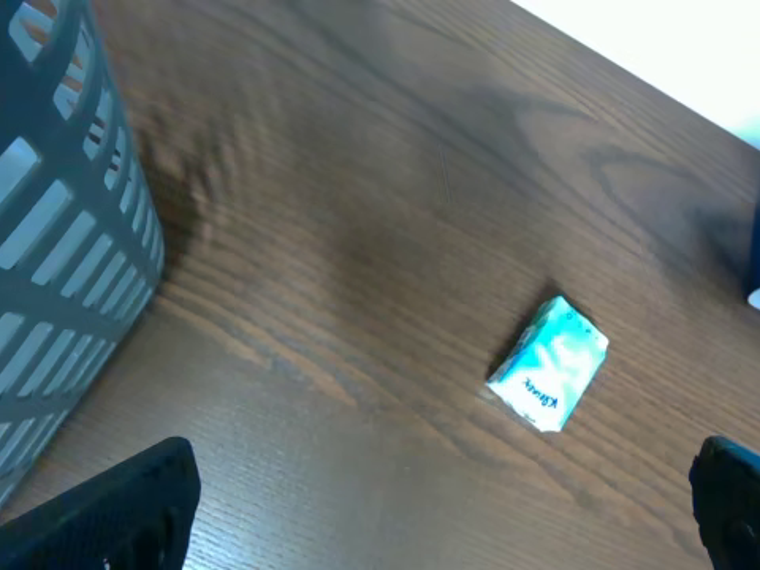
### With the gripper opened to 10 cm, will the thin mint-green packet fit between the fingers?
Yes.

### Check which of the grey slatted basket and the thin mint-green packet is farther from the camera.
The thin mint-green packet is more distant.

### Actual length of the thin mint-green packet, please. Give it in cm.
7.5 cm.

